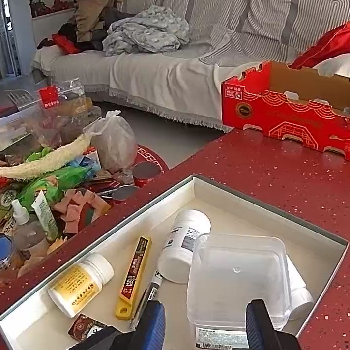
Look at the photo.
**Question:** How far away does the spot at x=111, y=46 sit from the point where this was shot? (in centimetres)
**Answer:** 193.2

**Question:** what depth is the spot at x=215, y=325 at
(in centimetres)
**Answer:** 17.8

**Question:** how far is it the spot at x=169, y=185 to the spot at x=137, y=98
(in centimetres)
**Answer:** 141.5

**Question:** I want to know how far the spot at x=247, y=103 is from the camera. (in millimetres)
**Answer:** 529

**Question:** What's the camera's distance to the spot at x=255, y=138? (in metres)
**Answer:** 0.538

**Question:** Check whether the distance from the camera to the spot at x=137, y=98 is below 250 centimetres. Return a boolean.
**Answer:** True

